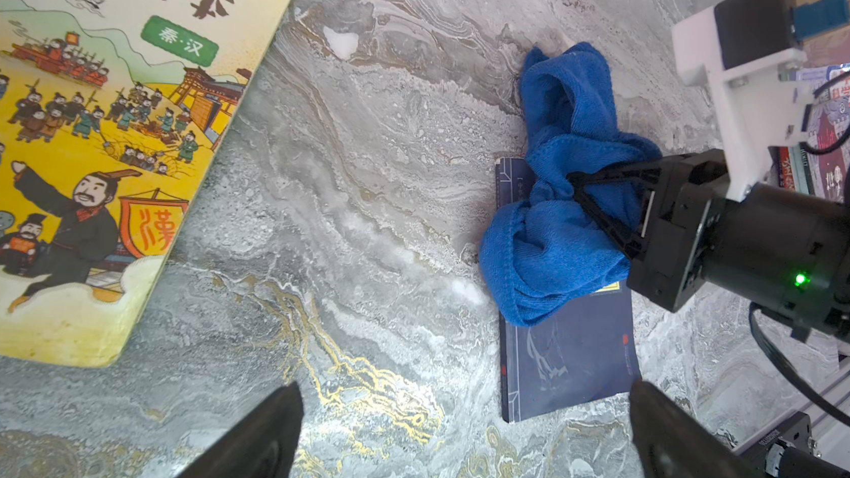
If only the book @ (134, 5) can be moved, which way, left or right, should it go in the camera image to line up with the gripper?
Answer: Right.
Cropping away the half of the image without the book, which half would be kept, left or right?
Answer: Left.
